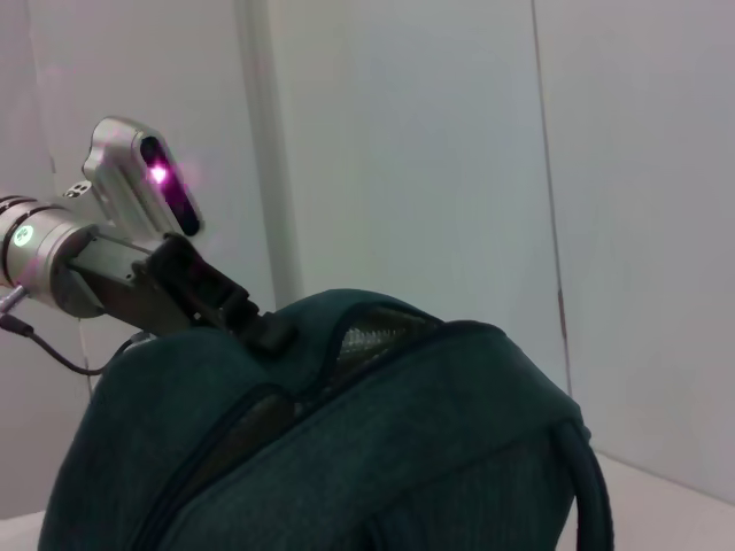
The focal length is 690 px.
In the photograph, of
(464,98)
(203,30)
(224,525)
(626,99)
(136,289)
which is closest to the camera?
(224,525)

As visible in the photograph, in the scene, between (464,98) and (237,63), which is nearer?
(464,98)

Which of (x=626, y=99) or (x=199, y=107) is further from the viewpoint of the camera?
(x=199, y=107)

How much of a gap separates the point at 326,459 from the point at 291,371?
0.051 m

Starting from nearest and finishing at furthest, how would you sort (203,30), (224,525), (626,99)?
(224,525), (626,99), (203,30)

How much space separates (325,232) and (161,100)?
1.513 feet

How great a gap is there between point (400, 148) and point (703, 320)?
0.400m

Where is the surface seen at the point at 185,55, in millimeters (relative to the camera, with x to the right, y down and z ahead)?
(-332, -389, 1226)

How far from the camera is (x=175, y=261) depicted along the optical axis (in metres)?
0.274

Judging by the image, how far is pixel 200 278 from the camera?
0.904 feet

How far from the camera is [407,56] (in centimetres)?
73.7

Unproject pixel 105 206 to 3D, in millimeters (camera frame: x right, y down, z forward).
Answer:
(-148, -39, 384)

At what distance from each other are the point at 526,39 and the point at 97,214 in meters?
0.376

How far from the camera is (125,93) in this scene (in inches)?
49.07

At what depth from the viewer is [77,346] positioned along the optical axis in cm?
132.1

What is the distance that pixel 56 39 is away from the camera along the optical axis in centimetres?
123.0

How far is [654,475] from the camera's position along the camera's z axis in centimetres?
55.5

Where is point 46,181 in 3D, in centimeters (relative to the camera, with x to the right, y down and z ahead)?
(-60.7, -17.7, 129.7)

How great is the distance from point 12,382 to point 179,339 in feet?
4.367

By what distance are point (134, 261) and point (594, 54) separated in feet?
1.259

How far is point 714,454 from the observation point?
0.500m

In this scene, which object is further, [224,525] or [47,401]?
[47,401]

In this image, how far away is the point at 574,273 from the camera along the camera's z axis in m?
0.579
